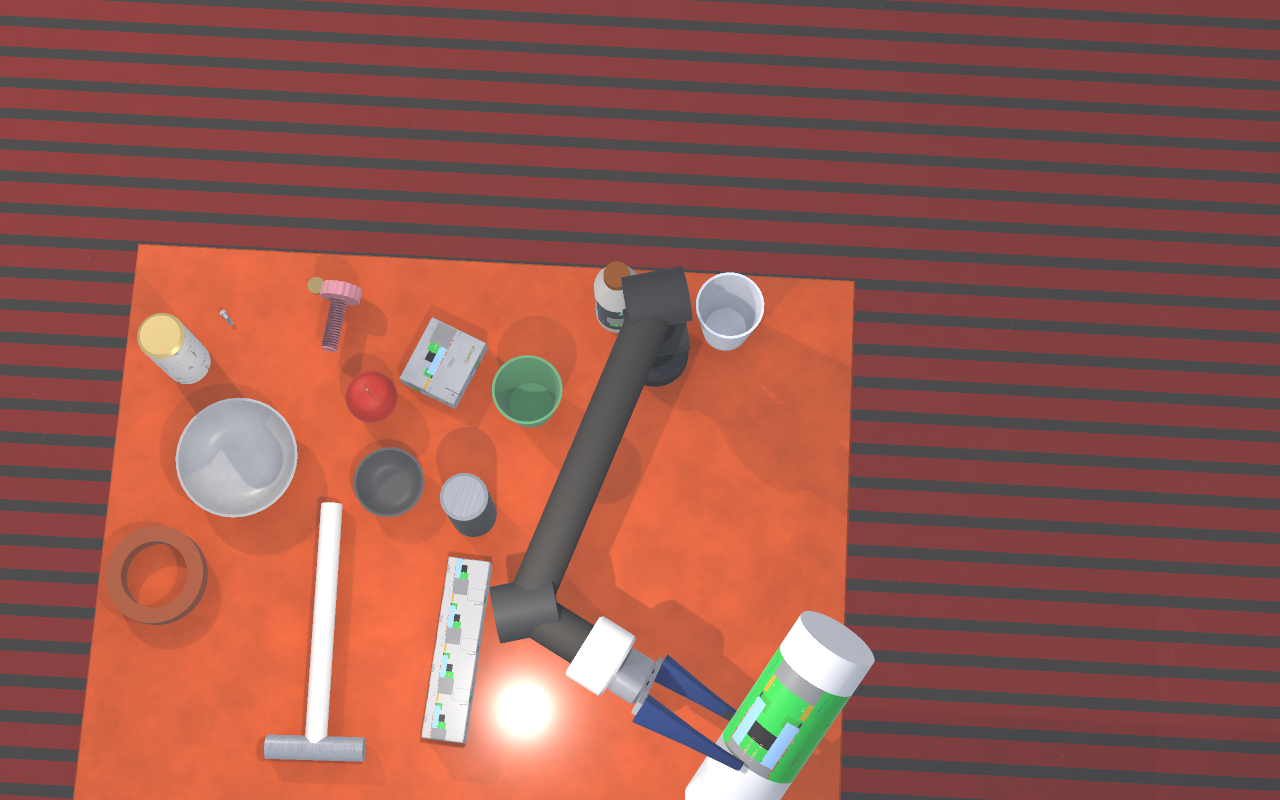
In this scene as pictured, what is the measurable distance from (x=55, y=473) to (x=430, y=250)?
689 millimetres

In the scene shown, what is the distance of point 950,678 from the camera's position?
278.2cm

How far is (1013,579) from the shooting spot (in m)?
2.81

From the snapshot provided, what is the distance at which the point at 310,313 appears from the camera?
2153 mm

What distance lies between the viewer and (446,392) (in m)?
2.10

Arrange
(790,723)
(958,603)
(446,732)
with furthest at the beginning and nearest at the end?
(958,603)
(446,732)
(790,723)

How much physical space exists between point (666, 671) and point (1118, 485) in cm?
118.6

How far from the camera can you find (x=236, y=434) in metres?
2.12

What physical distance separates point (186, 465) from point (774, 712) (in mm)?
753

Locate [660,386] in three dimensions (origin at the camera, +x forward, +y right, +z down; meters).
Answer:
(2.135, 0.024, -0.016)

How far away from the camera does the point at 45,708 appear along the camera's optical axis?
2.77m

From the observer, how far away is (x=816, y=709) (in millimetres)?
1811

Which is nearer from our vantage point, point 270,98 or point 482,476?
point 482,476

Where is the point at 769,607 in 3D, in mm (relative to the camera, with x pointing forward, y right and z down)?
(2079, 149, 239)

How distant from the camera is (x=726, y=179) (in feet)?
9.70

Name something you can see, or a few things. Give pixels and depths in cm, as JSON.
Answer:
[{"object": "cup", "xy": [527, 390], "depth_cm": 213.0}, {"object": "hammer", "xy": [321, 661], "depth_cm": 203.9}]

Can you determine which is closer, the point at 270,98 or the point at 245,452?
the point at 245,452

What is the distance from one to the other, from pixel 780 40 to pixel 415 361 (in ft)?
3.82
